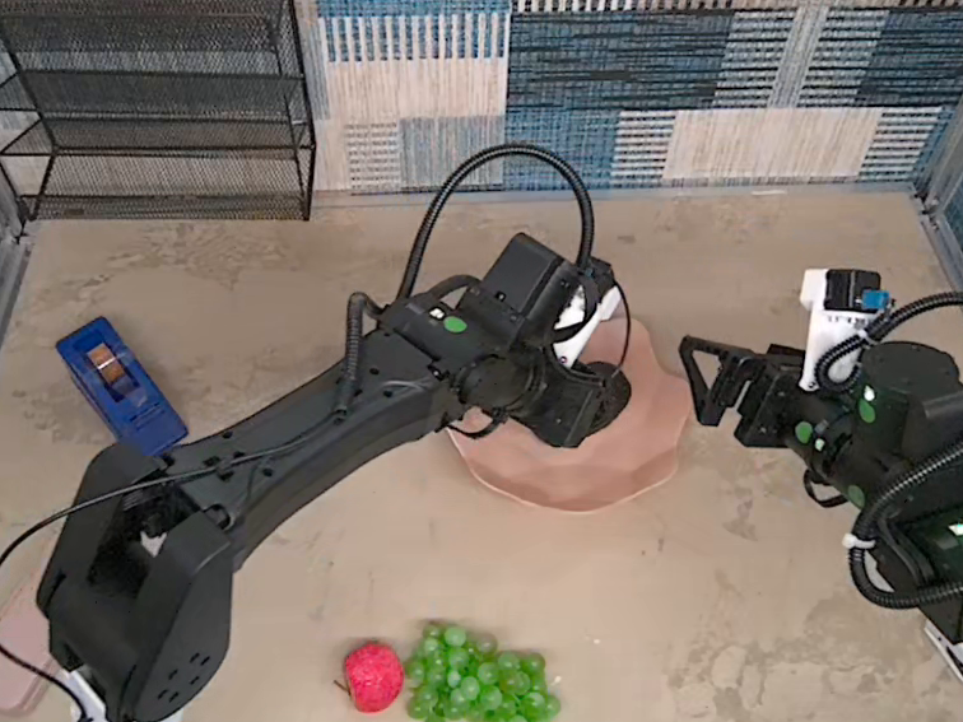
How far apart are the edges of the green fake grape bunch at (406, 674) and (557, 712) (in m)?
0.131
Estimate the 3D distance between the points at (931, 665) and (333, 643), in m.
0.536
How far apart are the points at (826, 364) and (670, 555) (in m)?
0.319
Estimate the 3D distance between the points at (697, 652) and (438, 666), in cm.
24.0
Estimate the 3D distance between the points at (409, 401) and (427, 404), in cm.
1.6
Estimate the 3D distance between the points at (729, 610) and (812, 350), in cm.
31.8
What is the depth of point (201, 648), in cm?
50.9
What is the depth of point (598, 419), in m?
0.836
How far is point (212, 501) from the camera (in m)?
0.496
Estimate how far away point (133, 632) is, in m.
0.487
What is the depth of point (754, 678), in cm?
86.0
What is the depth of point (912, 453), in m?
0.601
